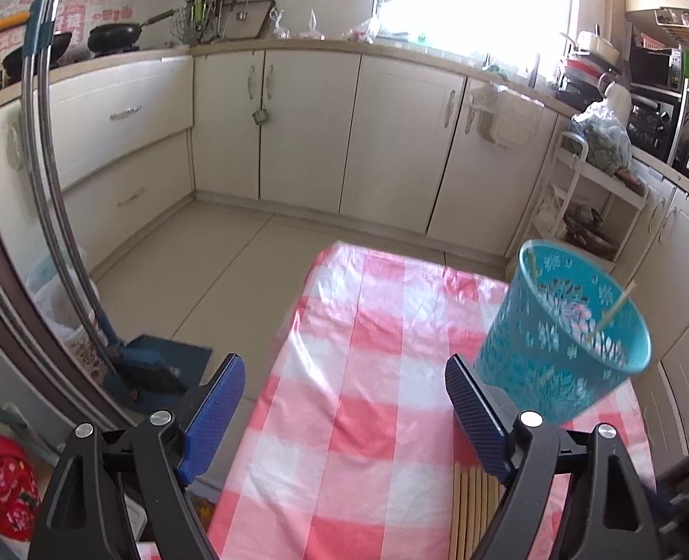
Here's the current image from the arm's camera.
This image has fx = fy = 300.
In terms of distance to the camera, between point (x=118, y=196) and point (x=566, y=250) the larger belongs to point (x=118, y=196).
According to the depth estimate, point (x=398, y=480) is 197mm from the camera.
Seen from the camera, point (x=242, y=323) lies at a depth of 832mm.
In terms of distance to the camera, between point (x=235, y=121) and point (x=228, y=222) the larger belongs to point (x=228, y=222).
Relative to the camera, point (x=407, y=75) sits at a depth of 822mm.
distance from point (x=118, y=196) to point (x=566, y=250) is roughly 1216mm
